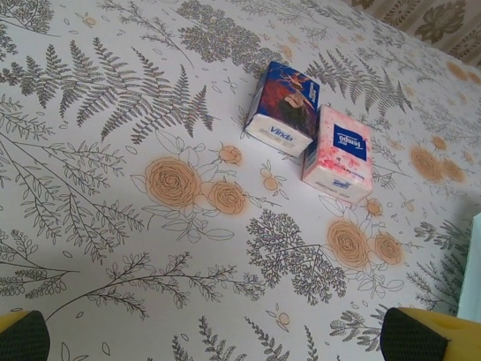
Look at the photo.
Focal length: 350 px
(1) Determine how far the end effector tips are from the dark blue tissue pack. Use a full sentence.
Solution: Right now, the dark blue tissue pack is 8.2in from the gripper tips.
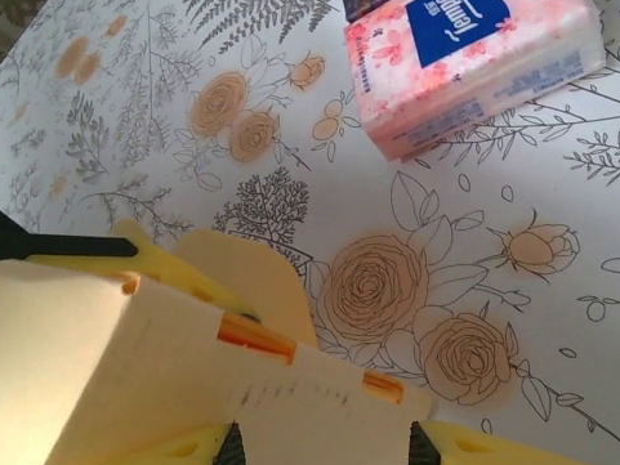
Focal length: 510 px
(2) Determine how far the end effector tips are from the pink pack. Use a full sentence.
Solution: Right now, the pink pack is 4.9in from the gripper tips.
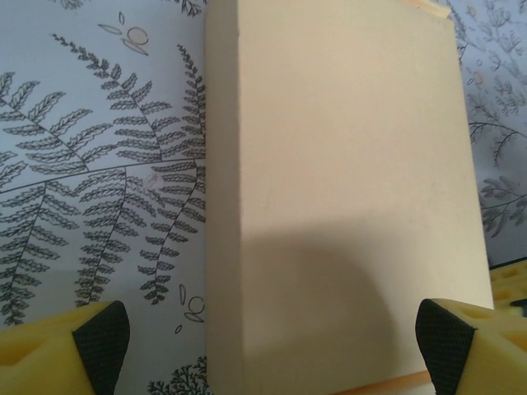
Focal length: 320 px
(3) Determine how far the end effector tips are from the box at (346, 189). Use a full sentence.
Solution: Right now, the box at (346, 189) is 1.8in from the gripper tips.
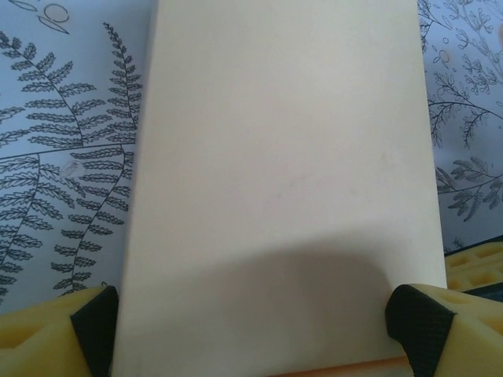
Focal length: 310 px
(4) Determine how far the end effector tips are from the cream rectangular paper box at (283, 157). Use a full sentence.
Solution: Right now, the cream rectangular paper box at (283, 157) is 1.8in from the gripper tips.
